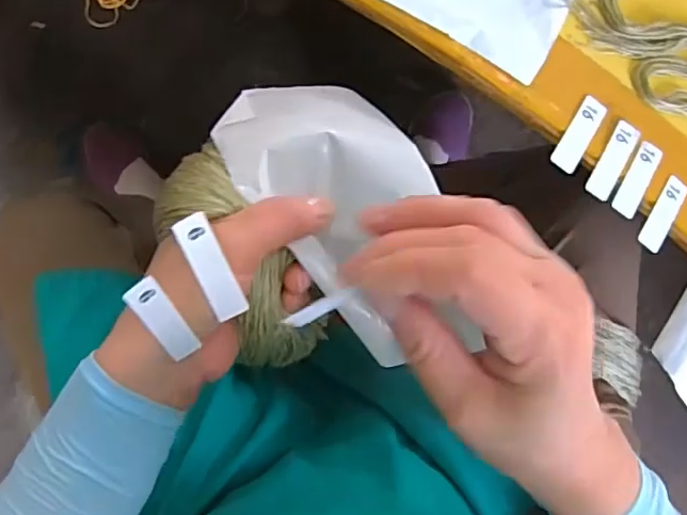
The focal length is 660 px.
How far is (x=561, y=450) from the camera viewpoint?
0.788 ft

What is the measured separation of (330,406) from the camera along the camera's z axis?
526 mm

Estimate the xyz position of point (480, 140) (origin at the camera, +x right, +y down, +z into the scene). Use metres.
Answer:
(0.208, -0.183, 0.987)

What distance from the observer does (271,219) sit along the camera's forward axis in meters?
0.307

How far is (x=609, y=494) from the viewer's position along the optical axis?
0.832 feet

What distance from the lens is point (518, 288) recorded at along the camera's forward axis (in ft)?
0.721

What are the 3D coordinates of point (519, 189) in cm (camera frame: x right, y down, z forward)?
(15.7, -6.4, 57.7)

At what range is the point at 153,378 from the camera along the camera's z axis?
300 millimetres

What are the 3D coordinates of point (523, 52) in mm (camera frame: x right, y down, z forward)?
(104, -121, 361)

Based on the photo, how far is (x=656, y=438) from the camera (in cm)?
102.9

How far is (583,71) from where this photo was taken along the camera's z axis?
1.188 feet

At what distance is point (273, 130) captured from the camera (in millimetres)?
332
